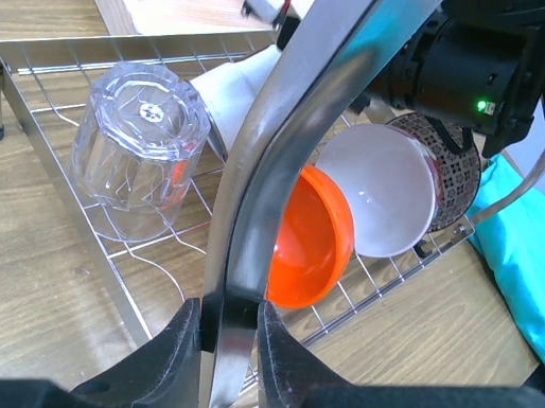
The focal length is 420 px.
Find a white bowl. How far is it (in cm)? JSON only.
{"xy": [382, 173], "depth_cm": 34.9}
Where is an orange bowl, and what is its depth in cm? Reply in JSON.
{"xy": [314, 245], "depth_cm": 29.8}
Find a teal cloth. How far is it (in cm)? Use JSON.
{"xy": [533, 245], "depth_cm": 56.5}
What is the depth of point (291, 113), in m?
0.096
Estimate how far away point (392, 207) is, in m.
0.353
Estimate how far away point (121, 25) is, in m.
0.398
